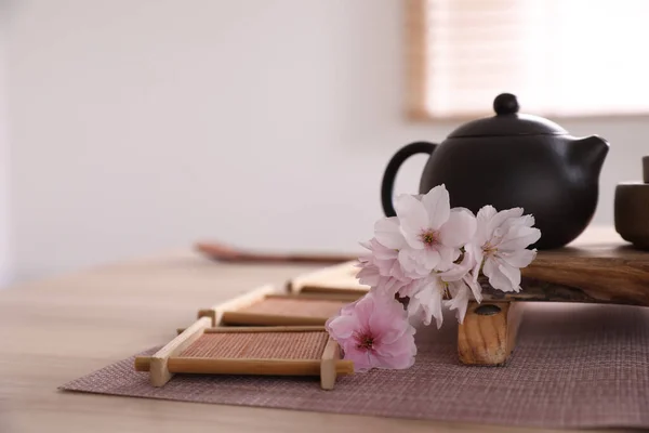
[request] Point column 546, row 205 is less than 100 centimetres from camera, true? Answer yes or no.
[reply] Yes
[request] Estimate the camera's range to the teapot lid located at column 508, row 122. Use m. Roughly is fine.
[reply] 0.69
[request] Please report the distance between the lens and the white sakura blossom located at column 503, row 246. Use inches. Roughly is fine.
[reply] 24
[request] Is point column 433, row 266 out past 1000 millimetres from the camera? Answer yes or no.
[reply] No
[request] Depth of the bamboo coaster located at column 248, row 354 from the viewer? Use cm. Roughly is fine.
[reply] 62
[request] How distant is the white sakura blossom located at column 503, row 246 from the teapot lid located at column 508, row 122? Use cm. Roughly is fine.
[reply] 10
